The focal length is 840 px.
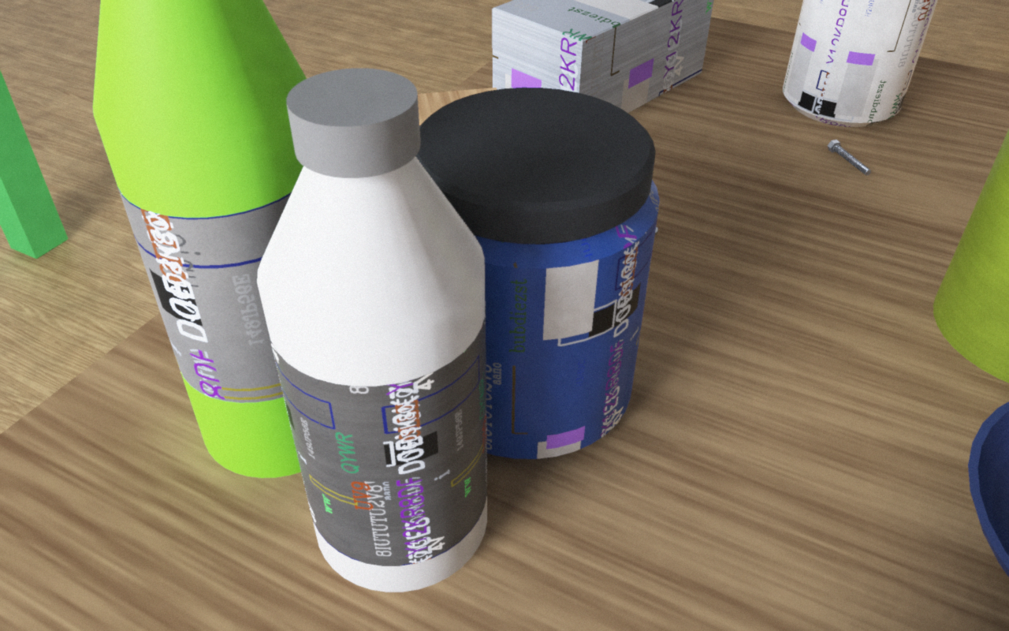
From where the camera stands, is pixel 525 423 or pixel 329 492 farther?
pixel 525 423

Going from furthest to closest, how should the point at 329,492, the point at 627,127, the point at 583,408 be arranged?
1. the point at 583,408
2. the point at 627,127
3. the point at 329,492

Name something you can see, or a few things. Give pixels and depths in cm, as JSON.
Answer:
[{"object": "jar", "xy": [552, 255], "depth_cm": 25.5}, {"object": "bottle", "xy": [379, 337], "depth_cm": 20.4}]

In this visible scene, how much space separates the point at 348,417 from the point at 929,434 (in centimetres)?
23.4

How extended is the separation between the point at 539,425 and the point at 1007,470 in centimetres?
16.5

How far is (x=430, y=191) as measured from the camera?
21.0cm

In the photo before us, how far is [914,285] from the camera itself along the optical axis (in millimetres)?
401

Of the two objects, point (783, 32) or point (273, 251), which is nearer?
point (273, 251)

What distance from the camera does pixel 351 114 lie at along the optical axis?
0.188m

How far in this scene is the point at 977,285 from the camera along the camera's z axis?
349 millimetres

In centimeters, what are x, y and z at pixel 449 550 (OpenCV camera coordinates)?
(-1.8, 7.6, 27.2)

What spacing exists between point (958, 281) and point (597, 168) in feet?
0.647

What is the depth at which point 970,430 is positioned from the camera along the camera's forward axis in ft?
1.088

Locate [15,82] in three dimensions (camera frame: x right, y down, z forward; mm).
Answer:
(-1270, -605, 2188)

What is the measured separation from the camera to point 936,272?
0.409 metres

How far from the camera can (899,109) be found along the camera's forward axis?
0.521 m

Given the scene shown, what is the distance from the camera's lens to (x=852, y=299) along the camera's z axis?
393 millimetres

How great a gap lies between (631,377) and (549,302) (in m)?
0.074
